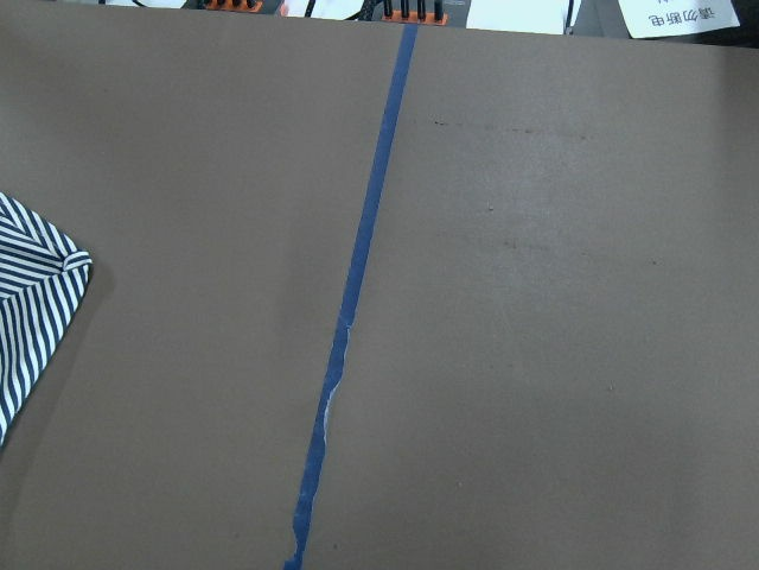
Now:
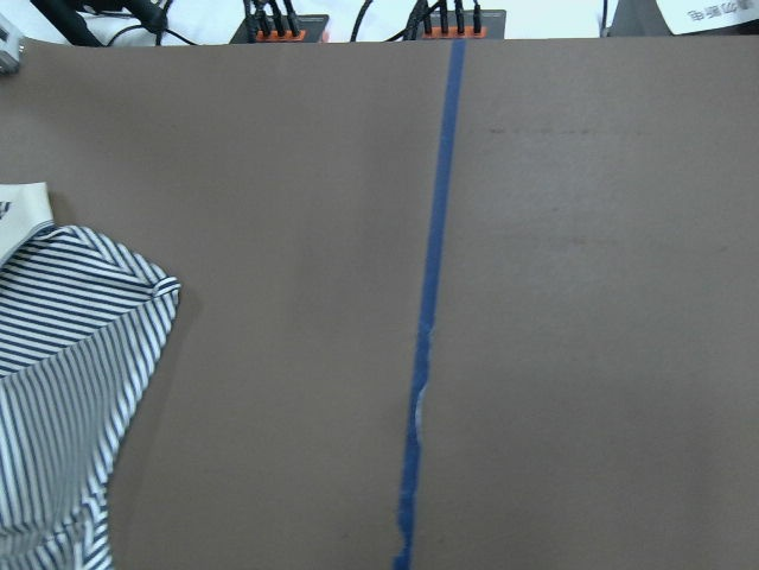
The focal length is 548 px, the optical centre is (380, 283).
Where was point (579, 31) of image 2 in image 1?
[542, 27]
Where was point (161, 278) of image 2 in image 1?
[72, 252]
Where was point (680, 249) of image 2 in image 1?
[611, 261]
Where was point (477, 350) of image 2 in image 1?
[394, 351]
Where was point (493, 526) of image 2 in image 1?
[392, 536]
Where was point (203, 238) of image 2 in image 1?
[122, 211]
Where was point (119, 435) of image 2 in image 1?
[9, 416]
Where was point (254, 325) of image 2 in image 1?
[166, 308]
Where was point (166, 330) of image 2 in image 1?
[72, 308]
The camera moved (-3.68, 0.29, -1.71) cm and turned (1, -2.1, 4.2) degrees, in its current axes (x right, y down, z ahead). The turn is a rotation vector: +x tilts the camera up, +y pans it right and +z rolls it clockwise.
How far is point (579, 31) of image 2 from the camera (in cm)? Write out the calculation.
Match in image 1: (542, 27)
Lens distortion: small
Without the rotation = (542, 27) rotated by (-1, 2.1, -4.2) degrees = (544, 24)
Parallax in x = 544 - 579 = -35 px
Pixels from centre = 544 - 380 = 164 px
Depth = (focal length · move right - pixels from centre · move ahead) / parallax = (548 · (-3.68) - 164 · (-1.71)) / (-35) = (-2016.64 - (-280.44)) / (-35) = -1736.2 / (-35) = 49.6 cm
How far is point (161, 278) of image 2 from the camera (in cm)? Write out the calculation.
Match in image 1: (72, 252)
Lens distortion: small
Without the rotation = (72, 252) rotated by (-1, 2.1, -4.2) degrees = (97, 284)
Parallax in x = 97 - 161 = -64 px
Pixels from centre = 97 - 380 = -283 px
Depth = (focal length · move right - pixels from centre · move ahead) / parallax = (548 · (-3.68) - (-283) · (-1.71)) / (-64) = (-2016.64 - 483.93) / (-64) = -2500.57 / (-64) = 39.1 cm
